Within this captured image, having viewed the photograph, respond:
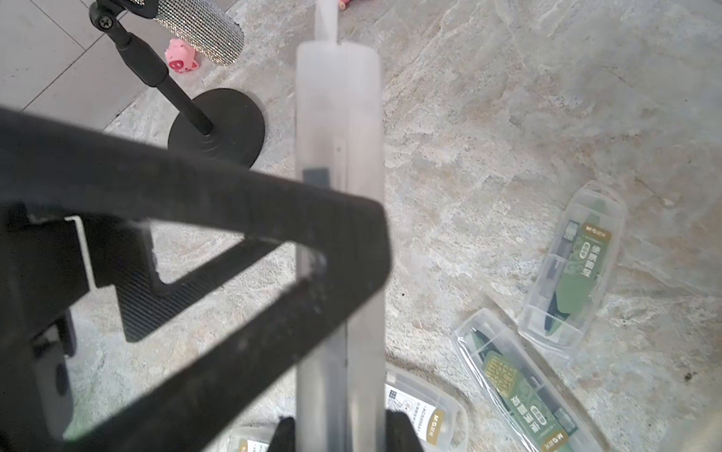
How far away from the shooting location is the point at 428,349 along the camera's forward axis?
0.357 m

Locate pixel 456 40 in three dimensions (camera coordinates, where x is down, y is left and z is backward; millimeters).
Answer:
(-191, -103, -440)

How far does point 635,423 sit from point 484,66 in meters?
0.319

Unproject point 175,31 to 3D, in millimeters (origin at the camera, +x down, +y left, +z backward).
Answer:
(-152, 156, -324)

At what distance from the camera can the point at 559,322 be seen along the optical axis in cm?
34.0

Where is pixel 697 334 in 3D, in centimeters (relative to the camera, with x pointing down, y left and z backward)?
(7.5, -25.2, -32.0)

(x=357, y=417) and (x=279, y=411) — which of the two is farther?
(x=279, y=411)

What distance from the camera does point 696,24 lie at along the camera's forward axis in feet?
1.278

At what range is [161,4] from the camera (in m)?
0.295

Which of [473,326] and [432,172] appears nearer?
[473,326]

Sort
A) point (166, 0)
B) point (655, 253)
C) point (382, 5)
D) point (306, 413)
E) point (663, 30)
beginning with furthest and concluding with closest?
point (382, 5), point (663, 30), point (655, 253), point (166, 0), point (306, 413)

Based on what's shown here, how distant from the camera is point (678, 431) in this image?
0.305 metres

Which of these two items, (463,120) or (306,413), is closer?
(306,413)

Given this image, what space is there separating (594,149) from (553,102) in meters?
0.058

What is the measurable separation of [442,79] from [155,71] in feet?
0.937

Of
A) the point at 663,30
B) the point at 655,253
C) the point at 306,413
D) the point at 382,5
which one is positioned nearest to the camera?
the point at 306,413

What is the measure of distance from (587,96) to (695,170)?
0.347 feet

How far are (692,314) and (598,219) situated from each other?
9.0 centimetres

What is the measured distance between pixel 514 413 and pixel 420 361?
3.13 inches

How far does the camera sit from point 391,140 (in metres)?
0.421

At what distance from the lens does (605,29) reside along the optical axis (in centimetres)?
40.9

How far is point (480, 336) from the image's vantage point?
0.349m

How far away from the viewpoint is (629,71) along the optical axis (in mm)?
392
